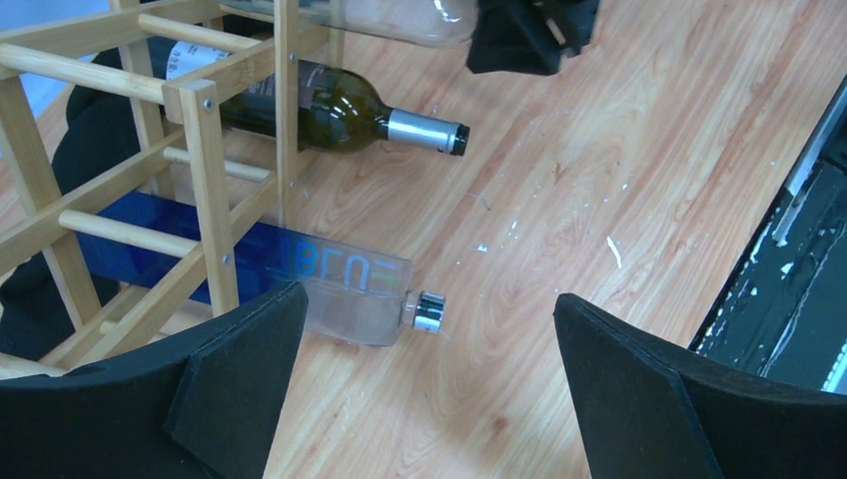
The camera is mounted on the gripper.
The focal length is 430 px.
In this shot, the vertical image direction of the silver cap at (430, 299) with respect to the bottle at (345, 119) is down.
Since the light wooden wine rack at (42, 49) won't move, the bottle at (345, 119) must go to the left in the image to meet it.
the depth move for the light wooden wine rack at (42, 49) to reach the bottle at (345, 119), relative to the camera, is farther
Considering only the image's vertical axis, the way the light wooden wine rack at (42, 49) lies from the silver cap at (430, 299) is up.
